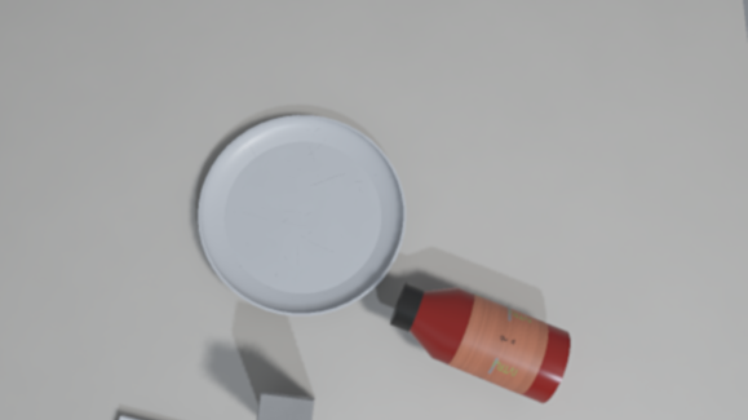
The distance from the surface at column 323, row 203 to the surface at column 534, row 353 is 175 mm.
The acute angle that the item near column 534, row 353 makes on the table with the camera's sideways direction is 21°.
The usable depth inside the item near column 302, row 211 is 10 mm.
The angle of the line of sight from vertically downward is 16°.
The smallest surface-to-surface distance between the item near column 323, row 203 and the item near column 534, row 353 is 15 mm.
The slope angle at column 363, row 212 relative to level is 0°.
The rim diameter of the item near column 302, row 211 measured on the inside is 143 mm.
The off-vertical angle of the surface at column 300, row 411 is 90°.
